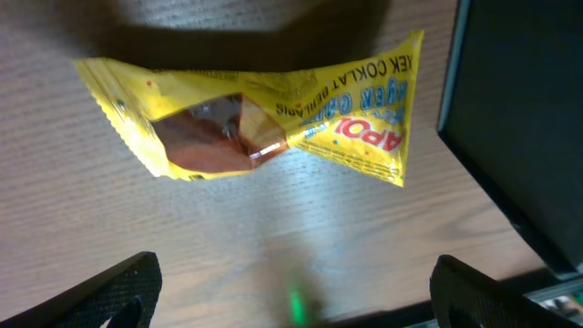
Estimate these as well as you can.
The spot at pixel (83, 35) has a depth from the camera of 9 cm.
The real-world distance between the spot at pixel (83, 35) and the spot at pixel (14, 76) is approximately 3 cm.
The distance from the camera to the spot at pixel (519, 266) is 33 cm.
In this image, the depth of the spot at pixel (548, 250) is roughly 10 cm.
As for the spot at pixel (249, 300) and the spot at pixel (14, 76), the farther away is the spot at pixel (249, 300).
The spot at pixel (508, 210) has a depth from the camera of 11 cm.
Looking through the camera, the spot at pixel (486, 187) is about 12 cm away.
